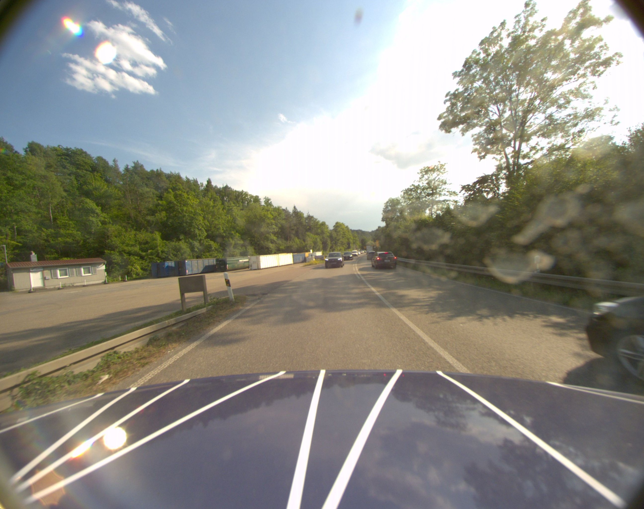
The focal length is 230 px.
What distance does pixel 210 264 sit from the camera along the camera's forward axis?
4241 centimetres

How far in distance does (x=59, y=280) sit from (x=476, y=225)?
159 feet

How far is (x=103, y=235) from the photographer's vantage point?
131 ft

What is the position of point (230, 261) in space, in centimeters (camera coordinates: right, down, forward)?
(-1735, 85, 4224)

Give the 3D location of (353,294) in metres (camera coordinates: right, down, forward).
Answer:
(1.19, 1.49, 9.00)

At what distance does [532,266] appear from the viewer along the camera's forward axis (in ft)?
28.6

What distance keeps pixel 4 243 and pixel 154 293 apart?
3507cm

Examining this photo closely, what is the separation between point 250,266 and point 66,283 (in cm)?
2623

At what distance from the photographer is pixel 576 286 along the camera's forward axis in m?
5.87

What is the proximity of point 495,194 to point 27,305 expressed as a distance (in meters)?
37.9

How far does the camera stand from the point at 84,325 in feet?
29.9

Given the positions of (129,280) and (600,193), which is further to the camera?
(129,280)

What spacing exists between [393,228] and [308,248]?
32118 mm

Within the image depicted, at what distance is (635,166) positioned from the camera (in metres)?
8.34

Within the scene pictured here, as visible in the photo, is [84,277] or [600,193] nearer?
[600,193]

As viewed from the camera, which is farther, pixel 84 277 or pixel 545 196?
pixel 84 277

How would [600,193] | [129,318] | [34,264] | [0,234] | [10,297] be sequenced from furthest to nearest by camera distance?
[0,234]
[34,264]
[10,297]
[129,318]
[600,193]

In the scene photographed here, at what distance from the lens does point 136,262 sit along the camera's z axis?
1531 inches

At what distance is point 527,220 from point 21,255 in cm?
6291

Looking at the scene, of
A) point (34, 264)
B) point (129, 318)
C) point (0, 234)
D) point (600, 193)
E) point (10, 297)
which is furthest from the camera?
point (0, 234)

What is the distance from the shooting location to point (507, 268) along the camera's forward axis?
1012cm

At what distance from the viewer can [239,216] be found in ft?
262

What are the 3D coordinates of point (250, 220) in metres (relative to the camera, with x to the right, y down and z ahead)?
(-21.33, -10.61, 66.07)
